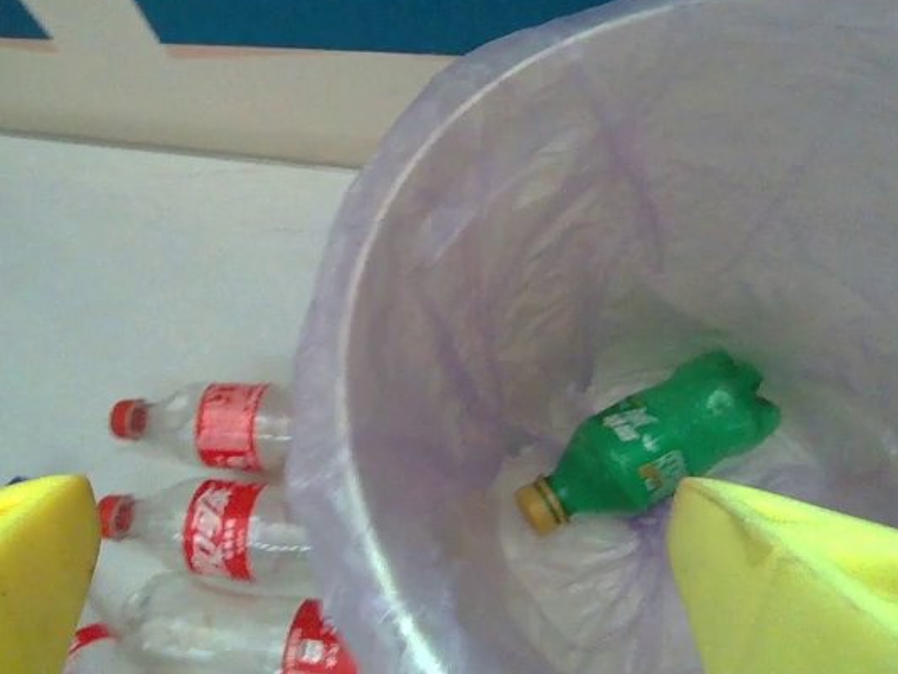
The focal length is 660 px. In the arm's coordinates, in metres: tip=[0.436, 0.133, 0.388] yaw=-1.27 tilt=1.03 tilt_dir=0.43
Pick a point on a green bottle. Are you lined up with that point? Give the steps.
Green bottle: at (647, 450)
Spot straight below the gripper: (450, 580)
Error right in the picture ≈ 0.093 m
Error up in the picture ≈ 0.090 m
Picture right, in the arm's axes = (cos(yaw), sin(yaw)) = (cos(-1.27), sin(-1.27)) = (0.296, -0.955)
Picture up, in the arm's axes = (-sin(yaw), cos(yaw)) = (0.955, 0.296)
Move = error right · picture right + error up · picture up = 0.093 · (0.296, -0.955) + 0.090 · (0.955, 0.296) = (0.113, -0.062) m
Target = tip + move = (0.436, 0.133) + (0.113, -0.062) = (0.549, 0.071) m
Length of the move = √(0.113² + (-0.062)²) = 0.129 m
Lined up (within 0.02 m)? 0.129 ≥ 0.02, so no
